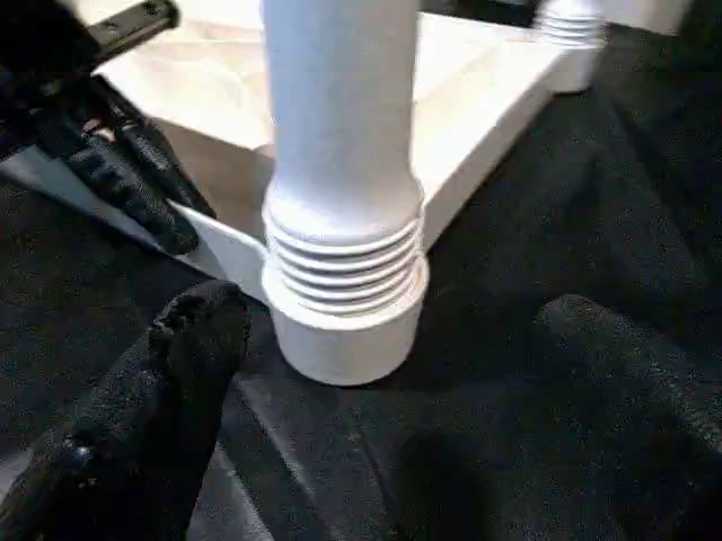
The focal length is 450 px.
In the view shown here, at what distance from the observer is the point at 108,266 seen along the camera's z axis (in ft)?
0.756

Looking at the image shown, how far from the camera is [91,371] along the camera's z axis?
0.605 feet

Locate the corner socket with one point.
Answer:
(344, 339)
